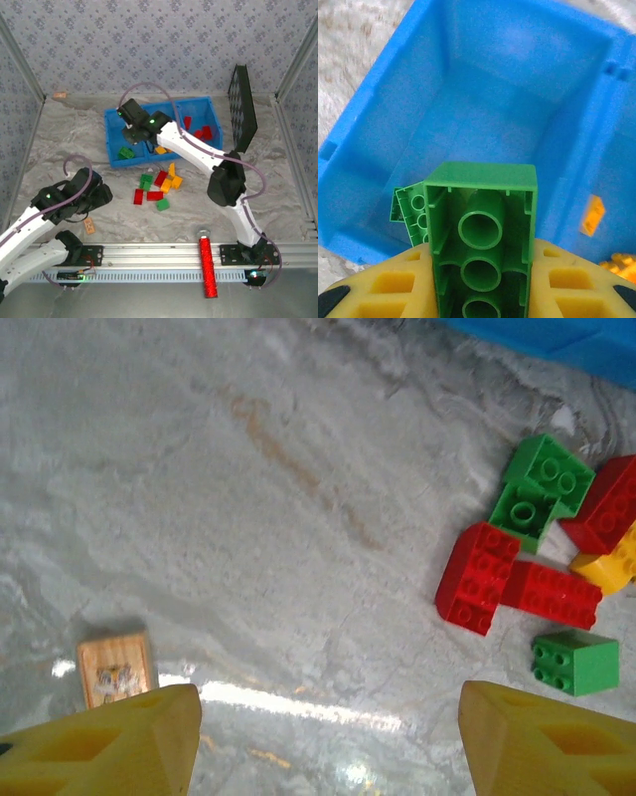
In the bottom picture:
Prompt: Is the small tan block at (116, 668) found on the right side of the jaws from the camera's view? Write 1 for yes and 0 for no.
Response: 0

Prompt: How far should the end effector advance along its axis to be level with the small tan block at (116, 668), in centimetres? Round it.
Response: 7 cm

